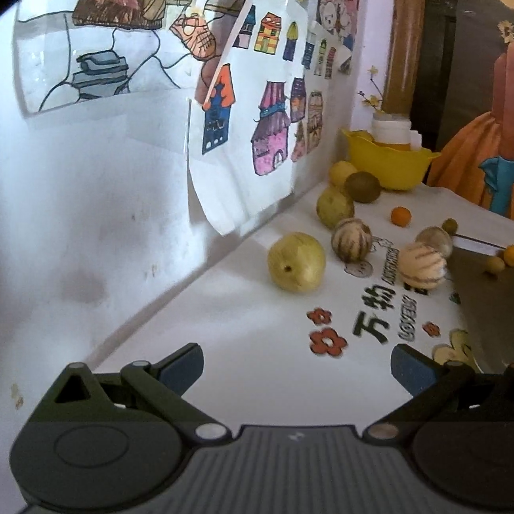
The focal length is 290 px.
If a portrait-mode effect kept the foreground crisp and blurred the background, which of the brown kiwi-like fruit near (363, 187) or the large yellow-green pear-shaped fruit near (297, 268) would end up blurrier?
the brown kiwi-like fruit

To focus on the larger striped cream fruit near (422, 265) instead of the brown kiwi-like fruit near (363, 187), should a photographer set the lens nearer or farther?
nearer

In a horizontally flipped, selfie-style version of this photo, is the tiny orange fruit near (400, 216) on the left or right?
left

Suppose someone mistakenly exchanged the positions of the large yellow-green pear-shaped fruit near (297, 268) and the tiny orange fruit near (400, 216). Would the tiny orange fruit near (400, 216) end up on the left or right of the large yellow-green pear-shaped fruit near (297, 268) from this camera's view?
left

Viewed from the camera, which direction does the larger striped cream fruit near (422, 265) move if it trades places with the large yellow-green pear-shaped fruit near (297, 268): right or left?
left

